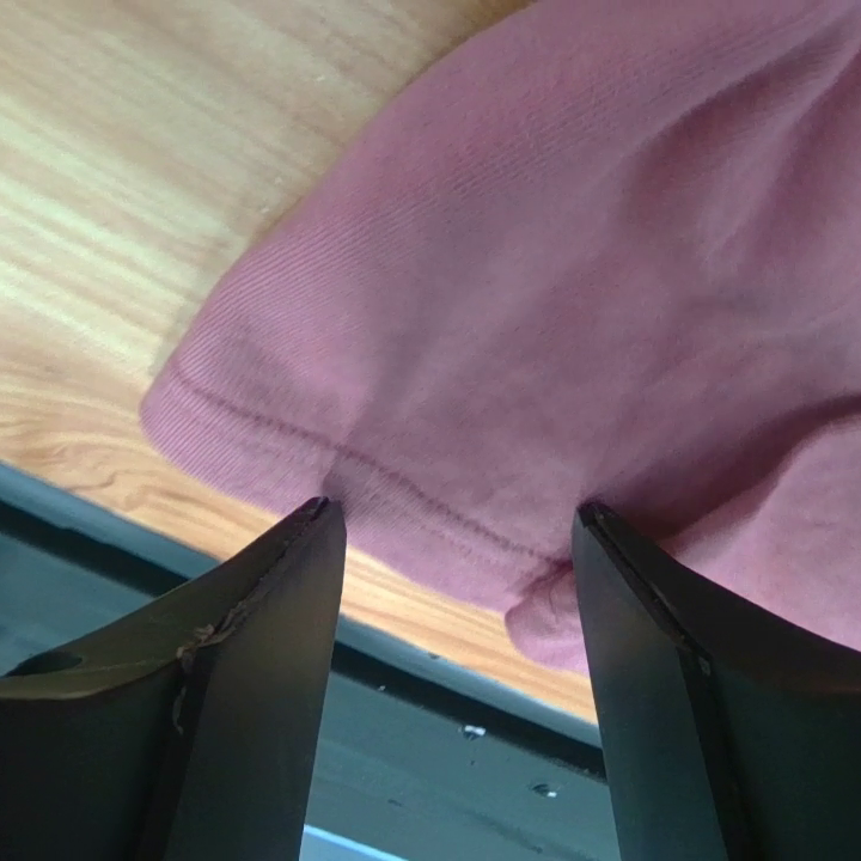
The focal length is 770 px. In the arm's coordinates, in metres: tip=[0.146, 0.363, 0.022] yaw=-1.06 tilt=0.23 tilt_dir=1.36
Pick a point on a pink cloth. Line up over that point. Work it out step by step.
Pink cloth: pixel (756, 267)
Where the gripper would land: (455, 505)
Gap right in the image ≈ 0.044 m
Gap up in the image ≈ 0.056 m
Image right, in the arm's axes = (cos(yaw), sin(yaw)) = (cos(-1.06), sin(-1.06)) = (0.489, -0.872)
Image up, in the arm's axes = (-sin(yaw), cos(yaw)) = (0.872, 0.489)
Move = gap right × image right + gap up × image up = 0.044 × (0.489, -0.872) + 0.056 × (0.872, 0.489) = (0.070, -0.011) m
Goal = tip + move = (0.146, 0.363) + (0.070, -0.011) = (0.216, 0.352) m
Length of the move = √(0.070² + (-0.011)²) = 0.071 m
Lined up to begin with (within 0.02 m)? 0.071 ≥ 0.02, so no
